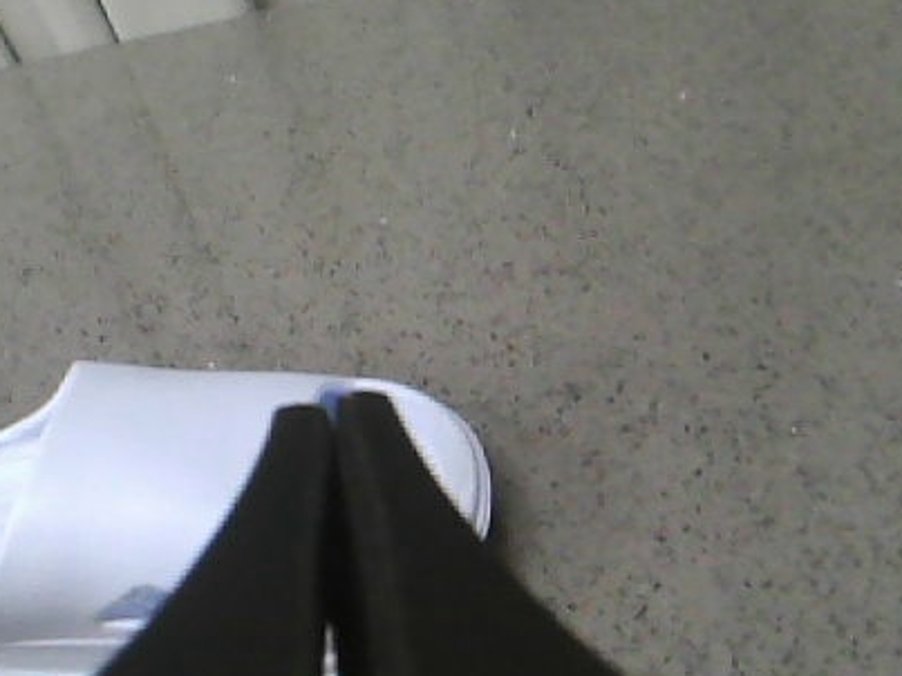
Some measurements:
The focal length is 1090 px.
Work out how far the gripper fingertips are from the slipper at (36, 513). Measure in millimeters.
Answer: About 196 mm
